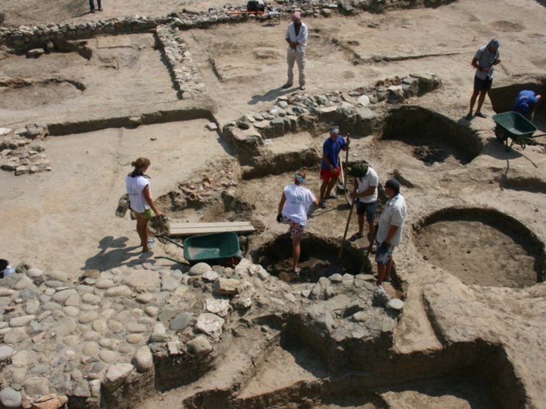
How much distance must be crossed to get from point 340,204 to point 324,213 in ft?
1.46

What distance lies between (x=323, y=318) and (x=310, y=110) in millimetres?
6178

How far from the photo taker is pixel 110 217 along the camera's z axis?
8921 millimetres

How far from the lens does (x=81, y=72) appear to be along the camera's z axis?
47.5 feet

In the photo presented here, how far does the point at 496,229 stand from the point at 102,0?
52.1 ft

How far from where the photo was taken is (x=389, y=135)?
12.3 m

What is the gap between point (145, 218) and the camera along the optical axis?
7938 millimetres

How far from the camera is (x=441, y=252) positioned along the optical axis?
880cm

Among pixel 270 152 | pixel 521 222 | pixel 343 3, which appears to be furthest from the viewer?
pixel 343 3

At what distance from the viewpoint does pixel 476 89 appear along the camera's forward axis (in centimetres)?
1148

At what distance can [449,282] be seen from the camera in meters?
7.51

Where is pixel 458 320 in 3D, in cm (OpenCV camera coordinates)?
(236, 148, 680)

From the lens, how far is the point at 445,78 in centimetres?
1348

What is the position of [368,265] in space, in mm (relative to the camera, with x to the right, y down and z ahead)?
(1480, 943, 8283)

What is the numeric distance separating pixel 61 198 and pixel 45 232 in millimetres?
971

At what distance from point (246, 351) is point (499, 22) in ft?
49.6

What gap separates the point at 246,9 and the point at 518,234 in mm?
11954

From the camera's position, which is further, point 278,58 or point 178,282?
point 278,58

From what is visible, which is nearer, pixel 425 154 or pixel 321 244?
pixel 321 244

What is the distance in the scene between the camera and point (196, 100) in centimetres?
1204

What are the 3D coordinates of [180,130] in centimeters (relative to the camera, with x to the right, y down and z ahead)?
(-201, -160, 1146)

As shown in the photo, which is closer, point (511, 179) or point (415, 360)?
point (415, 360)

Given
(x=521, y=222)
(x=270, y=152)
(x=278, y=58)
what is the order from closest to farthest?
1. (x=521, y=222)
2. (x=270, y=152)
3. (x=278, y=58)
